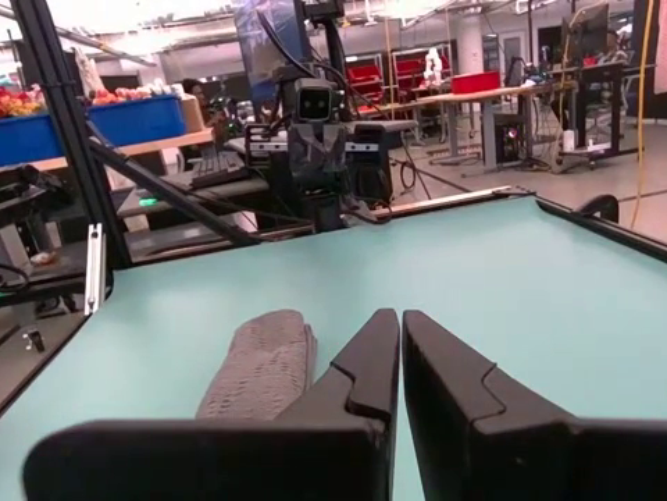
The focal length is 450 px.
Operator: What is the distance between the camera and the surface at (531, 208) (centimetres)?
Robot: 79.9 cm
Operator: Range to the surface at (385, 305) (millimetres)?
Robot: 541 mm
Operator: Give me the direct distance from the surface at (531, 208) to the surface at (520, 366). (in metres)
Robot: 0.492 m
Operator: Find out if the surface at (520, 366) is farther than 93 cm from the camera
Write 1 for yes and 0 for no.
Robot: 0
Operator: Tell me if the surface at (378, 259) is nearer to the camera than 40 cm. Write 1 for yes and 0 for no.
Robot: 0
